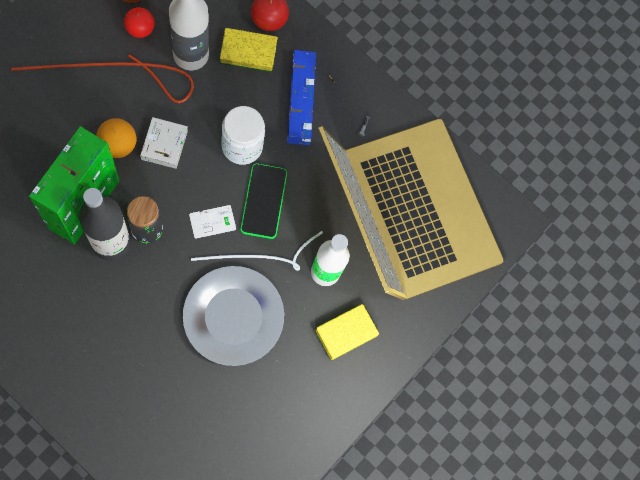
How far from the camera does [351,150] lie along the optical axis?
79.10 inches

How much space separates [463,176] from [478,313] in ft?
2.832

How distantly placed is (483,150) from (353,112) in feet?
3.226

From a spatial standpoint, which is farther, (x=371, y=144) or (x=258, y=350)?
(x=371, y=144)

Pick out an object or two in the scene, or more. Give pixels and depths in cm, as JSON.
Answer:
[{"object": "phone", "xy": [264, 201], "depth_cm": 196.4}, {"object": "laptop", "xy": [415, 209], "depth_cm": 198.9}]

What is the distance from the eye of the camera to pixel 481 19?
3.048m

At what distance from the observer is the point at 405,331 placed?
1932 mm

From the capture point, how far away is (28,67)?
1.988 metres

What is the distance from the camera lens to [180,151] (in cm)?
196.3

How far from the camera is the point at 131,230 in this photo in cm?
187.3

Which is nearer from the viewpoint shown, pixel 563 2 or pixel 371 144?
pixel 371 144

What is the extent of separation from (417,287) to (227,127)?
0.499 meters

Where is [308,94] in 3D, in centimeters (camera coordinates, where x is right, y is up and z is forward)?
(-2.4, 30.4, 200.1)

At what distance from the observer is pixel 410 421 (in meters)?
2.691

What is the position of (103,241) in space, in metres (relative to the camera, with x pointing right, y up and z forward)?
(-0.399, -0.003, 1.767)

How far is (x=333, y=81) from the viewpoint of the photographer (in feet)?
6.743

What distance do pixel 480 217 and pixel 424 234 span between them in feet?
0.415

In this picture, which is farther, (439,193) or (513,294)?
(513,294)
